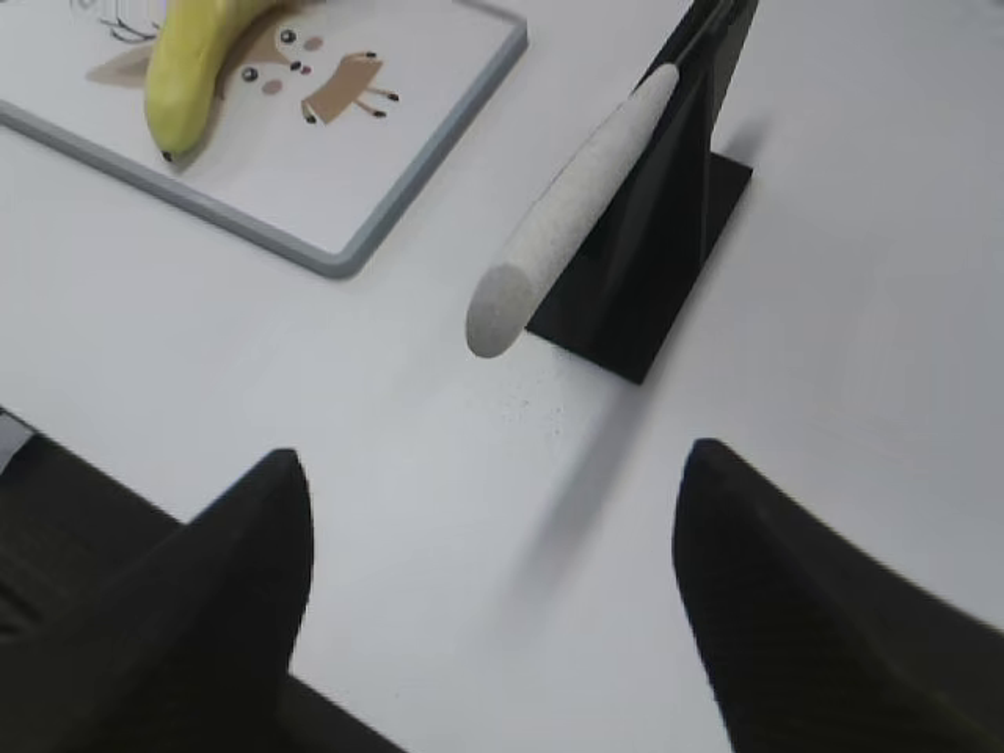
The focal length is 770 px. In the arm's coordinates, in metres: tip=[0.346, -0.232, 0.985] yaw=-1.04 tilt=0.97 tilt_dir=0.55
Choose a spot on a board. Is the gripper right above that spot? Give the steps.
Board: at (347, 98)
Going straight down, the gripper lands at: (501, 693)
Gap right in the picture ≈ -0.086 m
Gap up in the picture ≈ 0.323 m
Picture right, in the arm's axes = (cos(yaw), sin(yaw)) = (cos(-1.04), sin(-1.04)) = (0.506, -0.862)
Picture up, in the arm's axes = (-sin(yaw), cos(yaw)) = (0.862, 0.506)
Move = gap right × picture right + gap up × picture up = -0.086 × (0.506, -0.862) + 0.323 × (0.862, 0.506) = (0.235, 0.238) m
Target = tip + move = (0.346, -0.232) + (0.235, 0.238) = (0.581, 0.006) m
Length of the move = √(0.235² + 0.238²) = 0.334 m
Lined up (within 0.02 m)? 0.334 ≥ 0.02, so no
